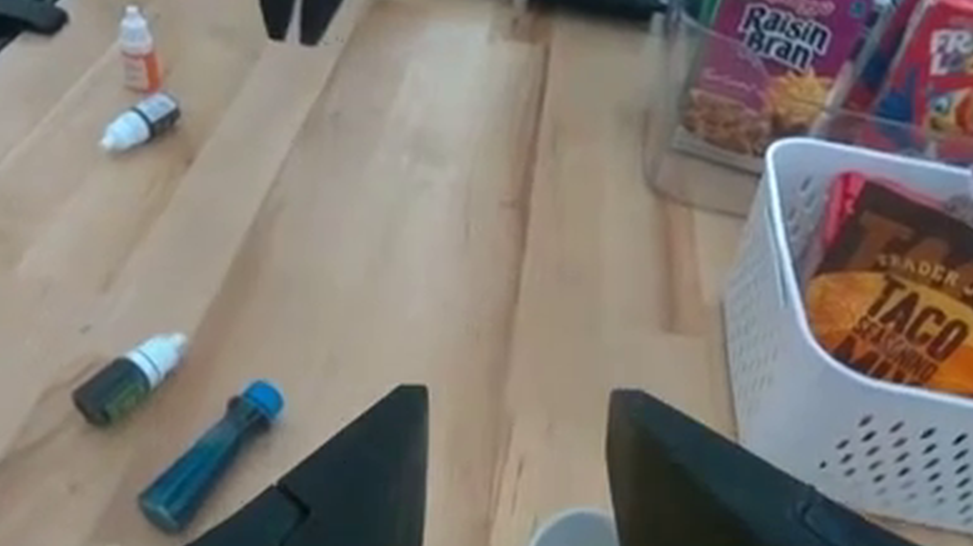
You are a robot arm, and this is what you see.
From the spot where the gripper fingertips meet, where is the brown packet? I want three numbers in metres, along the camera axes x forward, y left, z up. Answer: (0.186, -0.163, 0.008)
